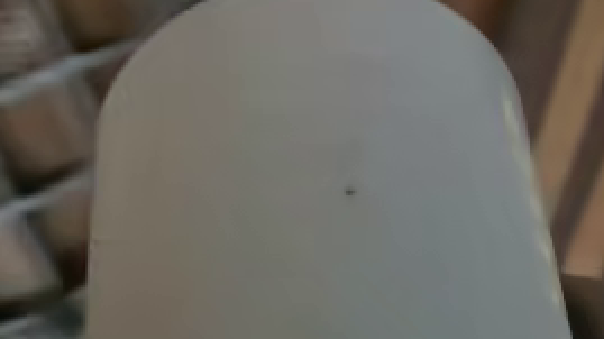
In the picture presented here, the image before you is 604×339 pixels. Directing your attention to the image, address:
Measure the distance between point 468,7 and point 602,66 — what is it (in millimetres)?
72

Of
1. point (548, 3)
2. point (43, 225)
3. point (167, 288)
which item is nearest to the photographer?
point (167, 288)

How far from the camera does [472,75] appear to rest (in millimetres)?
97

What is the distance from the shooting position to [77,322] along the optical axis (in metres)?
0.27

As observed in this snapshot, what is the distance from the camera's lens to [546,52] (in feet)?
1.08

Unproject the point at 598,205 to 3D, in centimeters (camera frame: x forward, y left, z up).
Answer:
(33.5, -13.8, -1.7)

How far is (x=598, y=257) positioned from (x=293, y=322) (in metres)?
0.30

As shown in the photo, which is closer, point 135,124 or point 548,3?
point 135,124

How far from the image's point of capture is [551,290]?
0.289 feet

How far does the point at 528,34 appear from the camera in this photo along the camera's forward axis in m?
0.33

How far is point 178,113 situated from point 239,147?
0.45 inches

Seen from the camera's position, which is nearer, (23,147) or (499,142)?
(499,142)

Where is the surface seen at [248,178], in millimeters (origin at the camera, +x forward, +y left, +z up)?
(82, 6, -1)

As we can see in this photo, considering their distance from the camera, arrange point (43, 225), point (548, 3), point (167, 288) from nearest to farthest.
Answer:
point (167, 288) → point (43, 225) → point (548, 3)

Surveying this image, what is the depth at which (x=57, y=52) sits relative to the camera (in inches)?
10.79

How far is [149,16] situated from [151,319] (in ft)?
0.73

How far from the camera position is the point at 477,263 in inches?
3.17

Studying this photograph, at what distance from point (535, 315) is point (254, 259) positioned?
3.3 cm

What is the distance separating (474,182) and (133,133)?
4.4 centimetres

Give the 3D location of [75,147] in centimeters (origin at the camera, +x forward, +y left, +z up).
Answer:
(27.6, 8.4, 0.8)

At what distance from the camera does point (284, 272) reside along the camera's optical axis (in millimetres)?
75

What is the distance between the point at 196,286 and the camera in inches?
3.04
